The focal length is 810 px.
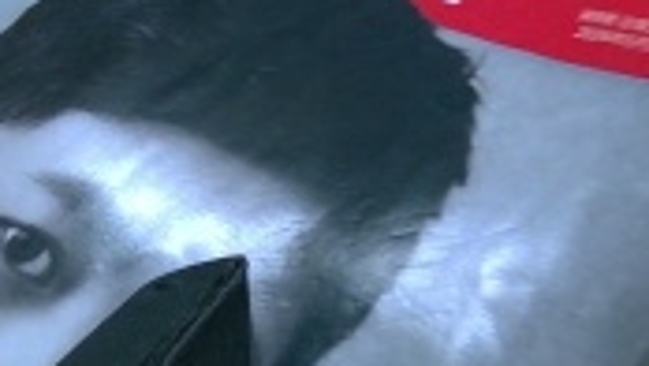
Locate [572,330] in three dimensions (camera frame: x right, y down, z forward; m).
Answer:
(0.035, 0.021, 0.109)

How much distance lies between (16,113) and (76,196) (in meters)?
0.03

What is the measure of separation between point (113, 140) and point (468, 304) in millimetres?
73

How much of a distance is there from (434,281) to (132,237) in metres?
0.05

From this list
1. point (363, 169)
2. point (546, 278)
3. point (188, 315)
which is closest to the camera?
point (188, 315)

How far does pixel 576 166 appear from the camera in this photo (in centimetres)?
12.3

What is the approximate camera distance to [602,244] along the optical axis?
0.11 m

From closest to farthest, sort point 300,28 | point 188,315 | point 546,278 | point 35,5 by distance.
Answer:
point 188,315 → point 546,278 → point 300,28 → point 35,5

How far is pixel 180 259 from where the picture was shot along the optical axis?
5.32 inches

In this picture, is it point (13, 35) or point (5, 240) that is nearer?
point (5, 240)

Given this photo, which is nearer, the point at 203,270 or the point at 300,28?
the point at 203,270

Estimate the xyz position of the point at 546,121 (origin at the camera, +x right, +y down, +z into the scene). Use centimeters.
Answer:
(3.6, -1.0, 13.0)

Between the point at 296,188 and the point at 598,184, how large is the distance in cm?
4.9

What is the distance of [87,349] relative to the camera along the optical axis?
0.08 metres

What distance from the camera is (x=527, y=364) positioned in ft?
0.36

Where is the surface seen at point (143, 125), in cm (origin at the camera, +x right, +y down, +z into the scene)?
(-3.1, -1.0, 15.5)

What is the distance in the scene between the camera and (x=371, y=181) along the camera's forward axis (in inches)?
5.26

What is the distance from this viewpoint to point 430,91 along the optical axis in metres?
0.14

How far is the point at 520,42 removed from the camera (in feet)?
0.47

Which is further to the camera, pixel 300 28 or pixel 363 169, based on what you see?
pixel 300 28

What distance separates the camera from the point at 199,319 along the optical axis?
81mm

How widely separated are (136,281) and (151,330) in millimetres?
58
